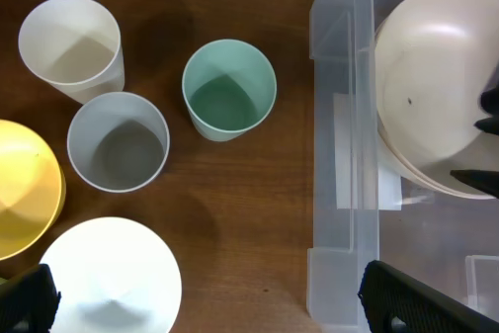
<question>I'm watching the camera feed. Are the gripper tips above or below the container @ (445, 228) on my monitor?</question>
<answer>below</answer>
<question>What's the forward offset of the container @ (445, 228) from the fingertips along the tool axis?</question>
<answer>about 20.6 cm</answer>
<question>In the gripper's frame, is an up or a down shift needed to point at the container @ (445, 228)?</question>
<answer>down</answer>
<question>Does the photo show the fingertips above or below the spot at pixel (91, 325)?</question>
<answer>above</answer>
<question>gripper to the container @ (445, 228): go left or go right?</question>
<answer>right</answer>
